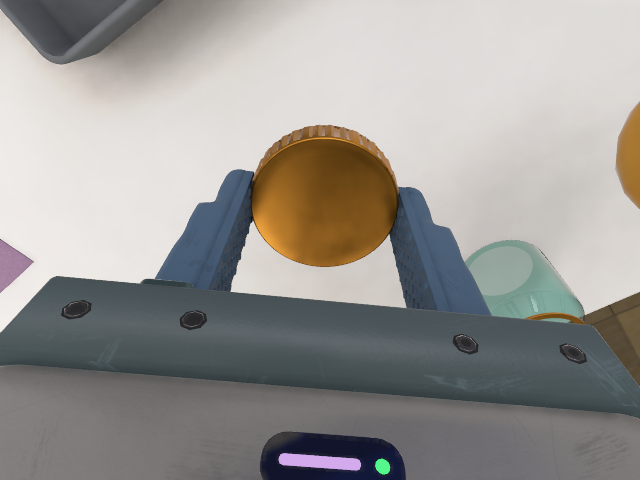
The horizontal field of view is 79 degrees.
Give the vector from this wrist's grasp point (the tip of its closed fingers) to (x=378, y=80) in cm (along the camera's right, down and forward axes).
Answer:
(3.3, -7.8, 6.9)

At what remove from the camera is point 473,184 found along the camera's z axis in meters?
0.269

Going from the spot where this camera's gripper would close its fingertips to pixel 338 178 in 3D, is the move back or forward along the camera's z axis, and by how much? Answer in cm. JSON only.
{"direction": "back", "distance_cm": 2.0}

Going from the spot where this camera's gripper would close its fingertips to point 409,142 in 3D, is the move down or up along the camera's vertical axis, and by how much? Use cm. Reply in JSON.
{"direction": "up", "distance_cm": 4.6}

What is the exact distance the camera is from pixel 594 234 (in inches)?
11.40

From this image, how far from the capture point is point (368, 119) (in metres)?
0.245

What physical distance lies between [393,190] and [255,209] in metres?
0.053

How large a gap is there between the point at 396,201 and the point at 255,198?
54mm

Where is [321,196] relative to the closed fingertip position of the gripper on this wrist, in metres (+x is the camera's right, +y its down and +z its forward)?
(-0.001, 0.000, -0.016)

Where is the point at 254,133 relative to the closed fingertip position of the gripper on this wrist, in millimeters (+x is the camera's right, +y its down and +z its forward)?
(-44, -52, 88)

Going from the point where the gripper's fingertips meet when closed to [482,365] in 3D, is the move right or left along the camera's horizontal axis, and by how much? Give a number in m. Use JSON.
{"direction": "right", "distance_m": 0.027}

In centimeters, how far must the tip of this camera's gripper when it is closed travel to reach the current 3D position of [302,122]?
10.2

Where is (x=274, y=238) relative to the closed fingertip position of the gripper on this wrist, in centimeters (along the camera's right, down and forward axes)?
(-2.0, 1.6, -0.5)

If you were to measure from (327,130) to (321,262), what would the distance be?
5.5 cm

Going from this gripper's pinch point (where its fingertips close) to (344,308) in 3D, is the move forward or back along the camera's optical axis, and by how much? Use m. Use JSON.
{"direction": "back", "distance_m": 0.086}

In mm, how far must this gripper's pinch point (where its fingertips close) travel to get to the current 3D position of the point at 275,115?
106

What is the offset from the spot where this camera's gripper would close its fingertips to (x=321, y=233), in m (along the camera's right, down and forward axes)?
(-0.001, 0.014, -0.006)

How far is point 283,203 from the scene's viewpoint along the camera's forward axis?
0.490 feet

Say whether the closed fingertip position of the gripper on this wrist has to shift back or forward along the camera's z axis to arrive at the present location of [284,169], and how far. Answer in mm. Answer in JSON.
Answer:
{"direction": "back", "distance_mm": 22}

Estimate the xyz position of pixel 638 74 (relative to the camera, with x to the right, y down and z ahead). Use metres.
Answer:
(0.185, -0.096, 0.227)
